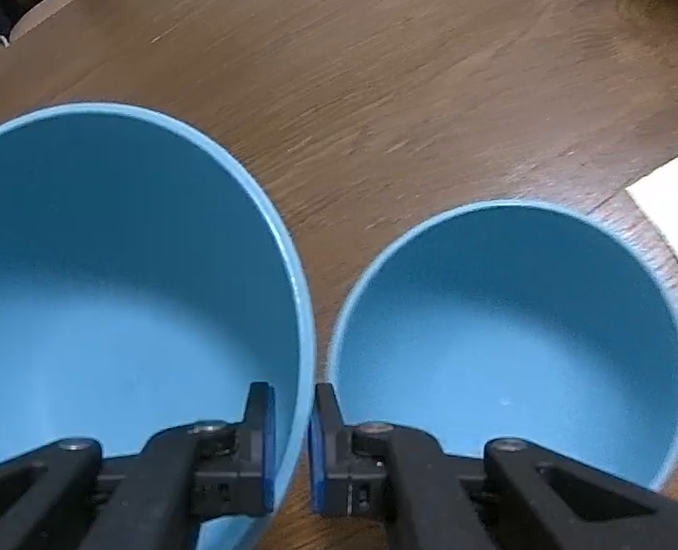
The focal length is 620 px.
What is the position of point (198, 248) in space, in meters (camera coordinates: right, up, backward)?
(-0.037, 0.007, -0.161)

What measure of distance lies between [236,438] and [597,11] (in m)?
0.419

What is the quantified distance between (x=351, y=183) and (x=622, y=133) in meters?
0.176

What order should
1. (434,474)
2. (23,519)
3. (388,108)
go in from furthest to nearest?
(388,108), (434,474), (23,519)

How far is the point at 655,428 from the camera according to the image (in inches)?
9.10

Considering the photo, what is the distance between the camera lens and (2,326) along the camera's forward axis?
16.8cm

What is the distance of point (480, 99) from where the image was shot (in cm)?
38.7

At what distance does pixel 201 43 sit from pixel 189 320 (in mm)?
365

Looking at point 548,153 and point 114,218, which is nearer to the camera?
point 114,218

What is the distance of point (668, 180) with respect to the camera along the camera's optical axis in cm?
33.5

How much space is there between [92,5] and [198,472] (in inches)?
22.66

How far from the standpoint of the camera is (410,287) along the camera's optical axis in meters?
0.274

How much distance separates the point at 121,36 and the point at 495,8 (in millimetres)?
321

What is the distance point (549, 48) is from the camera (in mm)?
392

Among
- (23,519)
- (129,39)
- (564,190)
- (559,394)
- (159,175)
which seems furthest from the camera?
(129,39)

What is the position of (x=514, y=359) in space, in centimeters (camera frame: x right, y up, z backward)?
(8.6, -4.1, -29.5)

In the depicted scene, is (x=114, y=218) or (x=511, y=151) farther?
(x=511, y=151)

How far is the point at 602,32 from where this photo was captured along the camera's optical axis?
1.270ft

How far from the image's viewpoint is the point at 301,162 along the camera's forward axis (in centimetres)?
39.8

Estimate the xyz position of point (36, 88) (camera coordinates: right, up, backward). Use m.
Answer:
(-0.275, 0.171, -0.502)

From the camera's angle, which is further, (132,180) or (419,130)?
(419,130)

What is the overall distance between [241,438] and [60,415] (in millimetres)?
96

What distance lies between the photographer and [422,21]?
42.5 centimetres
